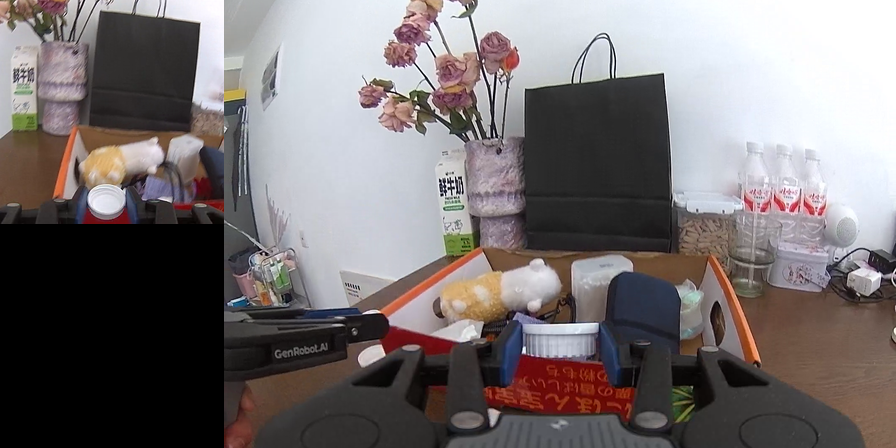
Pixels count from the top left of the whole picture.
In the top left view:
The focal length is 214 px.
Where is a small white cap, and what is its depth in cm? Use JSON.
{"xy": [106, 201], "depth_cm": 13.4}
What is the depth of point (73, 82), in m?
0.504
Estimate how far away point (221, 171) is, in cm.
28.3
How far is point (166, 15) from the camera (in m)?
0.534
